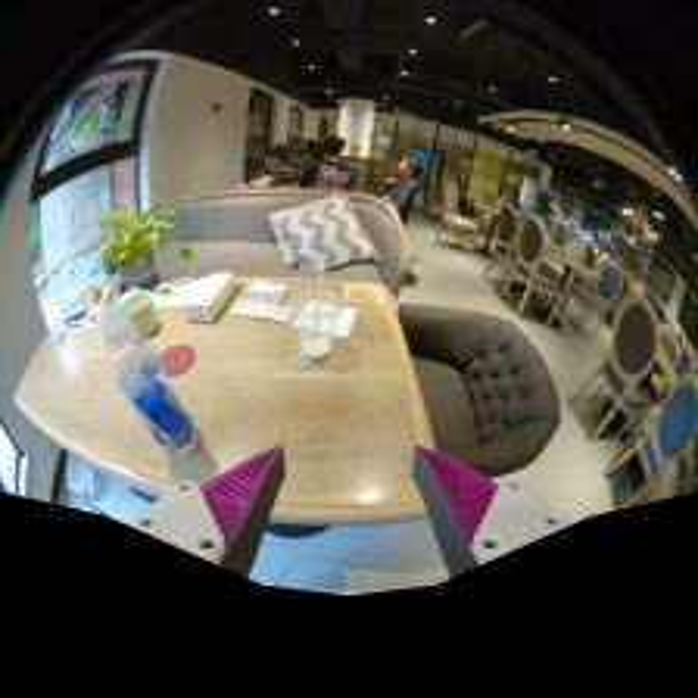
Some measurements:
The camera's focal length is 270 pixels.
So how far away from us is the zigzag cushion at column 322, row 232 in this picture, in m?
=> 1.293
So how far away from us is the wooden table at column 297, row 422 in this picture, in m?
=> 0.406
So how far away from us is point column 384, row 500 in this picture, in m?
=> 0.322
